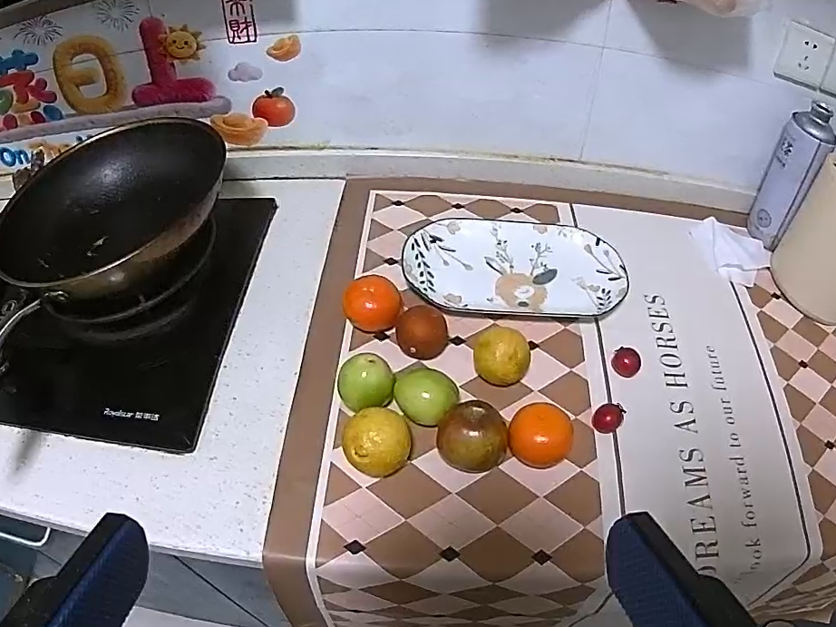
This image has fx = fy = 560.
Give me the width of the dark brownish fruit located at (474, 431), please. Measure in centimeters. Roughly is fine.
Best guess: 6 cm.
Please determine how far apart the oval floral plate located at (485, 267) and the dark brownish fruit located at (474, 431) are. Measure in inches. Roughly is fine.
About 10 in.
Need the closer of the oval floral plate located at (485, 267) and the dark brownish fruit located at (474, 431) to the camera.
The dark brownish fruit.
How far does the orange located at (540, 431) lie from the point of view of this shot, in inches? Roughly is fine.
About 19 in from the camera.
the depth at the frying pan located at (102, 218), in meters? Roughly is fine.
Roughly 0.66 m from the viewpoint.
